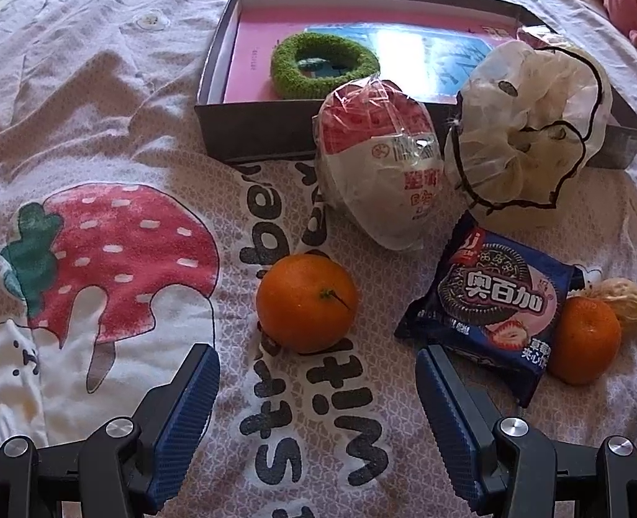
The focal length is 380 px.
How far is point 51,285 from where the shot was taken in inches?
5.78

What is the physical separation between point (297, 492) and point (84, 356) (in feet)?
0.321

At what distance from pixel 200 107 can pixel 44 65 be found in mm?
211

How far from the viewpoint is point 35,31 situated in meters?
0.283

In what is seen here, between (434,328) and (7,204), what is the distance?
220 millimetres

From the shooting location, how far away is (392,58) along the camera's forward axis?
0.837 ft

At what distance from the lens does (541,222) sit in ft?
0.515

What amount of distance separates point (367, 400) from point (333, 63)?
218mm

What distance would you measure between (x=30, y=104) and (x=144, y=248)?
19.0cm

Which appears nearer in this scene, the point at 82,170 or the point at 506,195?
the point at 506,195

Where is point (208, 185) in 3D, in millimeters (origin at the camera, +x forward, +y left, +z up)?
(177, 53, 35)

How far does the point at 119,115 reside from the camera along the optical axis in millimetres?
220

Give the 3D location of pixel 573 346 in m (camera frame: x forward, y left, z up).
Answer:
(0.131, -0.106, -0.037)

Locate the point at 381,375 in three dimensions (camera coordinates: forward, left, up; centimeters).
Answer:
(14.1, -2.4, -4.5)

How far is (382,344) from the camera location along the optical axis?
0.149 metres

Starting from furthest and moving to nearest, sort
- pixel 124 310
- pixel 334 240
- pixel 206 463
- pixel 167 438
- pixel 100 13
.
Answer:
pixel 100 13 > pixel 334 240 > pixel 124 310 > pixel 206 463 > pixel 167 438

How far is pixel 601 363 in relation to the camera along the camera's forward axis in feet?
0.422

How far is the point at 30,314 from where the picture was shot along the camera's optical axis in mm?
143

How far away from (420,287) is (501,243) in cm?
4.0

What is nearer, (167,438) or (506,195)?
(167,438)

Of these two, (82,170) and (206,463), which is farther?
(82,170)

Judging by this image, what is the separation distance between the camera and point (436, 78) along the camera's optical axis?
242 mm

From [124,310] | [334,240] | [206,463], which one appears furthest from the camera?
[334,240]
